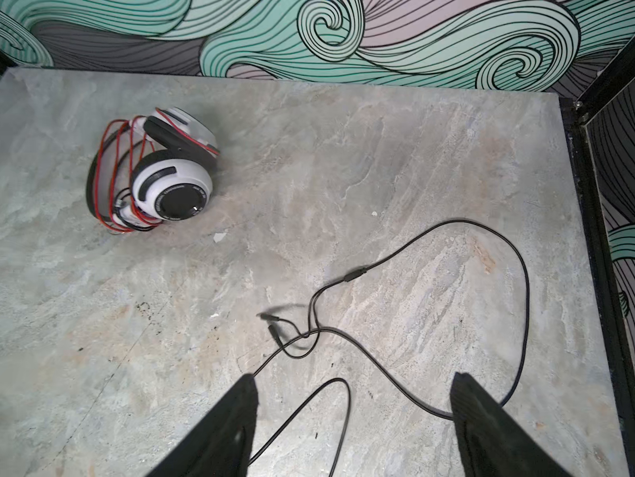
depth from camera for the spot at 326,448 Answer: 33.2 cm
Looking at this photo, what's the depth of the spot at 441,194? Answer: 40.7 cm
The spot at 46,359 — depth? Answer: 43.4 cm
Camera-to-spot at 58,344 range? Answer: 43.8 cm
